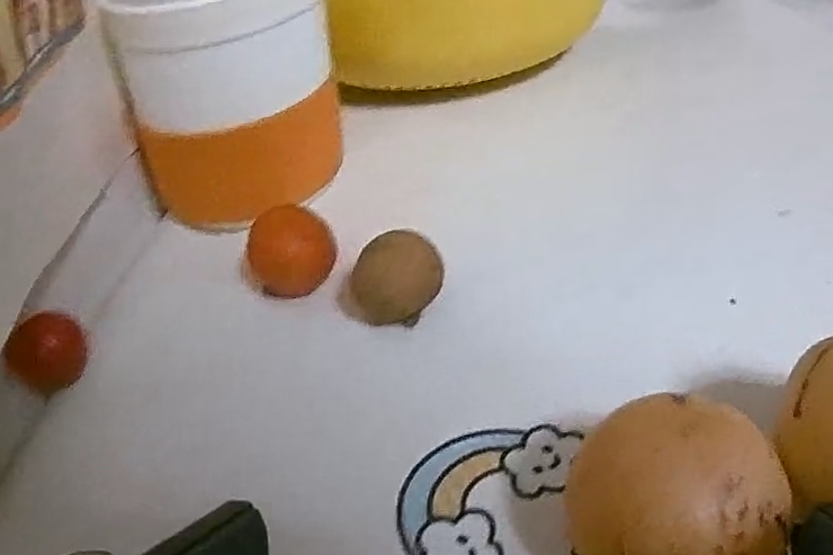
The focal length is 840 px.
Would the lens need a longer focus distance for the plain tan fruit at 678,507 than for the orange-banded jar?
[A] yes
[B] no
B

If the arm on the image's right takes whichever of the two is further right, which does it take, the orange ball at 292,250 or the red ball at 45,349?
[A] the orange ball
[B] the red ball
A

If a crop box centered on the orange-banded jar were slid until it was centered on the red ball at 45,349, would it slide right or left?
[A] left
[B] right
A

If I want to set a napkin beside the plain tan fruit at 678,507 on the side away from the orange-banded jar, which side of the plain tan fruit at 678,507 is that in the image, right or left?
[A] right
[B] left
A

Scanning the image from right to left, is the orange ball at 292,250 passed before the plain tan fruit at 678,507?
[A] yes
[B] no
B

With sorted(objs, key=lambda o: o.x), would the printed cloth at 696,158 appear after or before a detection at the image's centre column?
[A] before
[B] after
B

